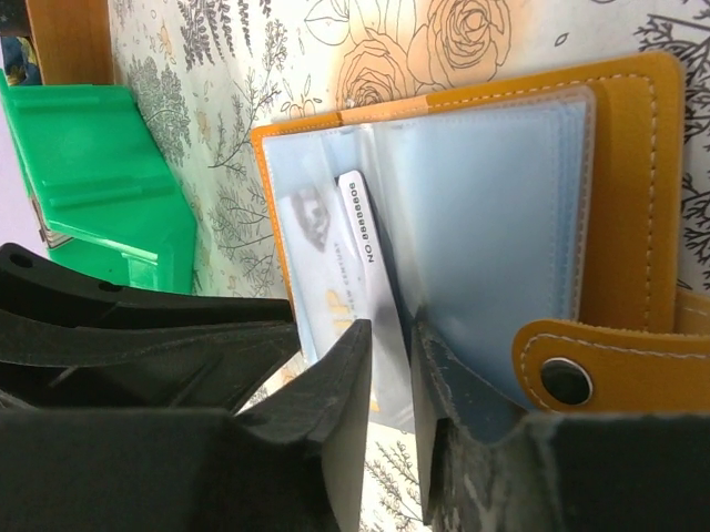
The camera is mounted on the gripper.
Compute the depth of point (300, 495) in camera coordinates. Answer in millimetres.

About 54 mm.

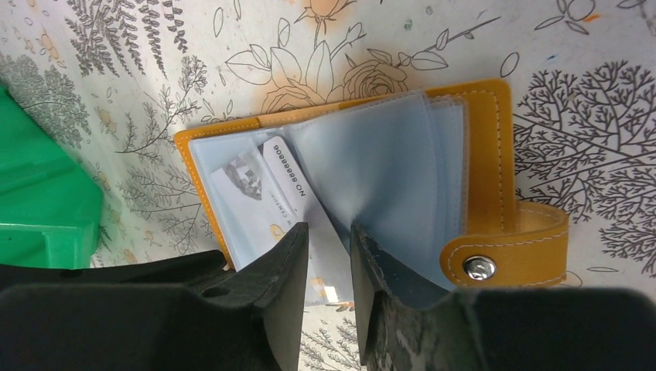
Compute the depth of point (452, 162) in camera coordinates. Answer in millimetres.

About 112 mm.

